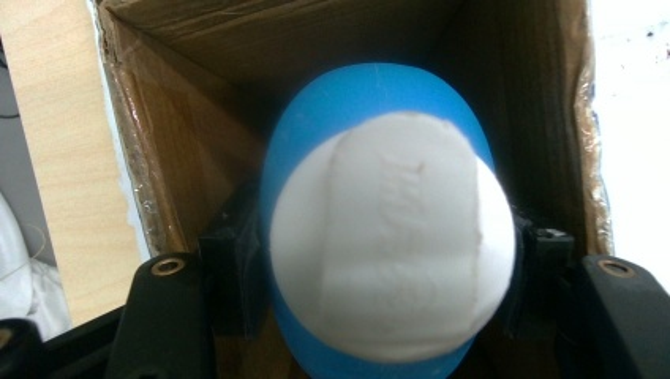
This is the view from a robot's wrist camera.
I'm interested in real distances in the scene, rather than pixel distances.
1. Give an estimate of the distance between the point at (46, 95) and the point at (62, 119). Roughly is fine. Don't use digits.
Two centimetres.
2. Which is nearer to the camera, would you say: the point at (165, 191) or the point at (242, 116)?
The point at (165, 191).
3. what is distance of the point at (46, 95) to the camera
Roughly is fine. Don't use digits.
Twenty-seven centimetres.
4. please estimate depth for the point at (62, 119)
Roughly is fine. Don't use digits.
Twenty-seven centimetres.
5. The point at (166, 183) — depth? Roughly is fine. Don't use digits.
Eight centimetres.
